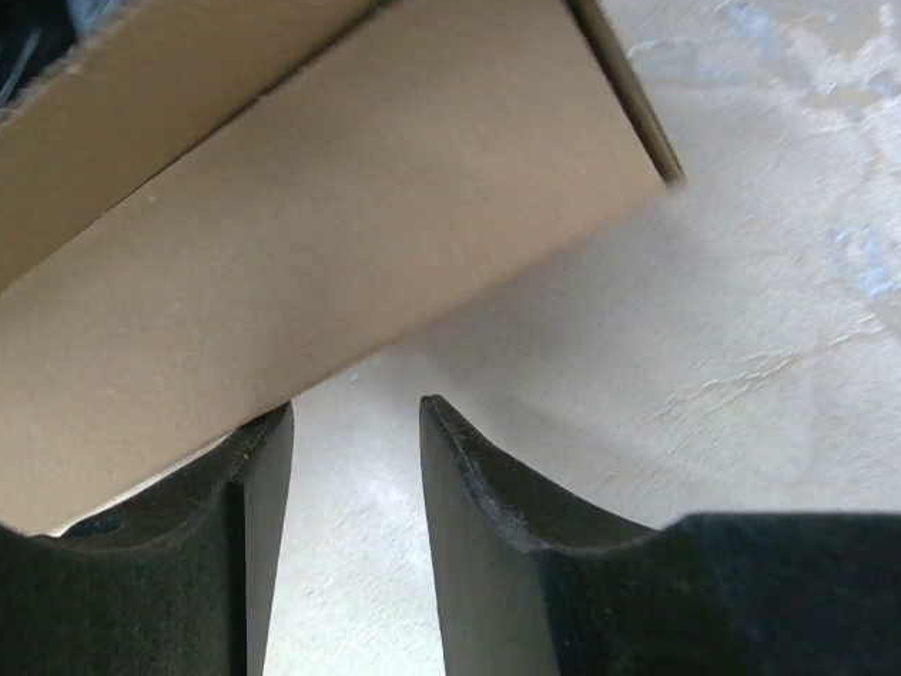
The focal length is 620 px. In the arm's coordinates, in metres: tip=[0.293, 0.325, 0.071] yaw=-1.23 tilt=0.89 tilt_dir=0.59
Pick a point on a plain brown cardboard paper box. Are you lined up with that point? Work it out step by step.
Plain brown cardboard paper box: at (37, 355)
Spot straight below the gripper: (405, 381)
Error right in the image ≈ -0.065 m
Error up in the image ≈ 0.014 m
Image right, in the arm's axes = (cos(yaw), sin(yaw)) = (cos(-1.23), sin(-1.23)) = (0.334, -0.942)
Image up, in the arm's axes = (-sin(yaw), cos(yaw)) = (0.942, 0.334)
Move = error right × image right + error up × image up = -0.065 × (0.334, -0.942) + 0.014 × (0.942, 0.334) = (-0.009, 0.066) m
Target = tip + move = (0.293, 0.325) + (-0.009, 0.066) = (0.284, 0.391) m
Distance to move = √((-0.009)² + 0.066²) = 0.067 m
Lined up (within 0.02 m)? 0.067 ≥ 0.02, so no
